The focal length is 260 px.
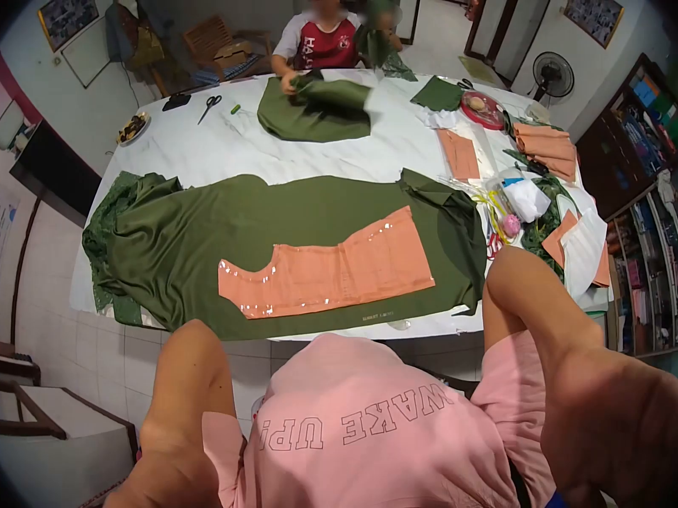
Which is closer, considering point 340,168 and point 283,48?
point 340,168

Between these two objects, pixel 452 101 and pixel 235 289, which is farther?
pixel 452 101

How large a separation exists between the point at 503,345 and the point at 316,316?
50.9cm

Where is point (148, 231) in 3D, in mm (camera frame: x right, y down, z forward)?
(-632, -75, 694)

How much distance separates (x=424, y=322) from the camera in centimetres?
66.4

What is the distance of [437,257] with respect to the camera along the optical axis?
723mm

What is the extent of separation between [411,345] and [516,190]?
36.29 inches

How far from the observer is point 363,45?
0.823 meters

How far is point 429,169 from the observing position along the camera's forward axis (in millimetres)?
823

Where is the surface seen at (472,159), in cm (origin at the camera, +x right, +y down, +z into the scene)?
(50.0, -35.5, 83.4)

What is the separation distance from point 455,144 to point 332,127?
18.51 inches

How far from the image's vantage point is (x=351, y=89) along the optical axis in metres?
0.792

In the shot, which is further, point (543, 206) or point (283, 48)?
point (283, 48)

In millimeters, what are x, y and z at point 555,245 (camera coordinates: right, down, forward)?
(731, -30, 655)

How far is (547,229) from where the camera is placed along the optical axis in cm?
69.0

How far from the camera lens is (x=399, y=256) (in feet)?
2.366

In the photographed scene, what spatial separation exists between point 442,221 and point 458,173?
21.6 centimetres

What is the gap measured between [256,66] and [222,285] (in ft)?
6.180

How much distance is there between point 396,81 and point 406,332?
1086 mm

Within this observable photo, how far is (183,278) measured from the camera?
706mm

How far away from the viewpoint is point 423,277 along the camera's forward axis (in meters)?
0.697

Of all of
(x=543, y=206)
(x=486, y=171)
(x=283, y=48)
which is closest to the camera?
(x=543, y=206)

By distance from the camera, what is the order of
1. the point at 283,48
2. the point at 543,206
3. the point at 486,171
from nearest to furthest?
the point at 543,206
the point at 486,171
the point at 283,48
